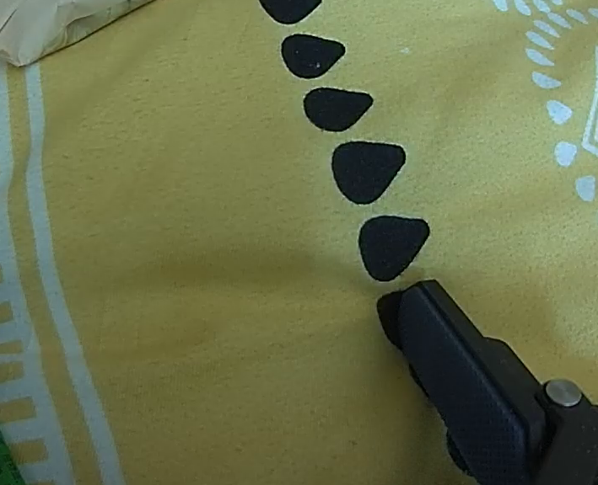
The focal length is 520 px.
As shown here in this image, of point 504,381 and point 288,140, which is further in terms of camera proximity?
point 288,140

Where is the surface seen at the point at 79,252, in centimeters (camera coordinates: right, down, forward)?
(-4.4, 0.3, 10.0)

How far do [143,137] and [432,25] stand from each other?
94 millimetres

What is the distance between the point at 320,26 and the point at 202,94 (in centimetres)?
4.3

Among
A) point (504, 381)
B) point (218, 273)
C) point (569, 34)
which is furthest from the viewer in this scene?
point (569, 34)

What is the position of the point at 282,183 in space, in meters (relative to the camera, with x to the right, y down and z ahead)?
(-0.004, -0.013, 0.116)

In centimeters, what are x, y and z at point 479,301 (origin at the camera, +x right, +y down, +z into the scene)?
(4.1, 1.4, 11.3)

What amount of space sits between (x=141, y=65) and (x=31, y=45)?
0.03 m

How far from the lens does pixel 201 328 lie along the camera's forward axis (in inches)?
3.92

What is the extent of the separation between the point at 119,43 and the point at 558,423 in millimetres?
132

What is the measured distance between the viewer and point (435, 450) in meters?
0.10

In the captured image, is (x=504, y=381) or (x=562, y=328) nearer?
(x=504, y=381)

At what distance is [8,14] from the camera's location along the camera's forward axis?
11.8cm

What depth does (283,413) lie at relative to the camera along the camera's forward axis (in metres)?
0.10

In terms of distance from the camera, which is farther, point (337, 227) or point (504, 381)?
point (337, 227)

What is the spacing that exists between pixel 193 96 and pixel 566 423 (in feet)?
0.35

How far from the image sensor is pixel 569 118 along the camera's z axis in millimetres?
136

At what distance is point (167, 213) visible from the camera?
0.11m

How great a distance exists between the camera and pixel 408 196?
12.0 centimetres

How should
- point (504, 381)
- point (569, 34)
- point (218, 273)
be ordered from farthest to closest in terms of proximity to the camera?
point (569, 34) > point (218, 273) > point (504, 381)

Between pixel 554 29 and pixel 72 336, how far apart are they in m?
0.17

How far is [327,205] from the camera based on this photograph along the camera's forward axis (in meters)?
0.12

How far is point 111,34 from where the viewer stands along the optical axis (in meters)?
0.13
